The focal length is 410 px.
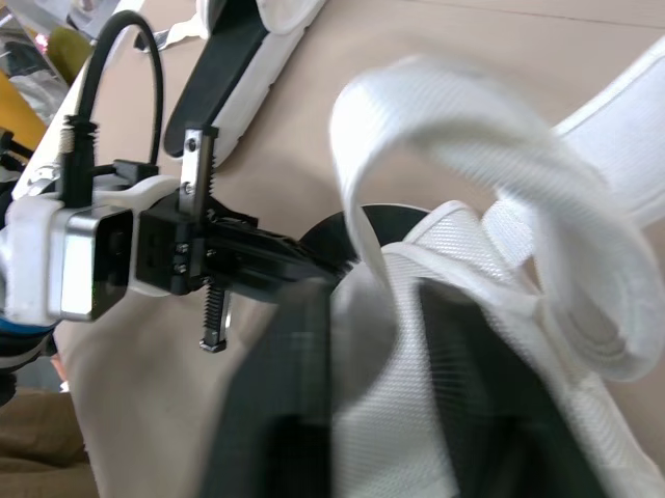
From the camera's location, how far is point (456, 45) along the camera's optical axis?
0.23 meters

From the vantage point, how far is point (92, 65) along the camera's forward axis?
0.16 meters

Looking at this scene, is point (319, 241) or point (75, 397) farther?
point (75, 397)

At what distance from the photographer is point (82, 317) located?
0.15 m

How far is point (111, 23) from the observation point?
6.45 inches

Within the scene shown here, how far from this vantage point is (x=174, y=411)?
0.27m

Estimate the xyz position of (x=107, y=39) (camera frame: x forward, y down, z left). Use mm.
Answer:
(161, -85, 89)

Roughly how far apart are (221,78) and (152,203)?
0.17m

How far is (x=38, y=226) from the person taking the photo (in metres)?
0.14

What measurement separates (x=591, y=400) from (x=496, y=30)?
19.4 centimetres

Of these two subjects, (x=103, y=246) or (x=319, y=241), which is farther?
(x=319, y=241)

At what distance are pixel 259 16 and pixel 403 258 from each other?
25.3cm

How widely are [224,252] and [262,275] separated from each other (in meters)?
0.02

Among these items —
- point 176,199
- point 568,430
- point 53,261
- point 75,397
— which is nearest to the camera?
point 568,430

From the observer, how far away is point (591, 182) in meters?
0.08

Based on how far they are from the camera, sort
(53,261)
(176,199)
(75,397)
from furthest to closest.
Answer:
(75,397) → (176,199) → (53,261)

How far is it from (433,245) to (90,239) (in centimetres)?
12.4

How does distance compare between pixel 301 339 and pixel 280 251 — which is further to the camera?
pixel 280 251

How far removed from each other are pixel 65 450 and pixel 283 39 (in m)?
0.87

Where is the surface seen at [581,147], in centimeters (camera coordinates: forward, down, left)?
(15.3, -3.9, -9.4)

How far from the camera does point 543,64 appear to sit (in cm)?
19.5

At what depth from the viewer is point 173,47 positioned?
473 millimetres

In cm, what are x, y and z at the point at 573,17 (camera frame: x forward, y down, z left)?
(19.5, -11.3, -11.6)
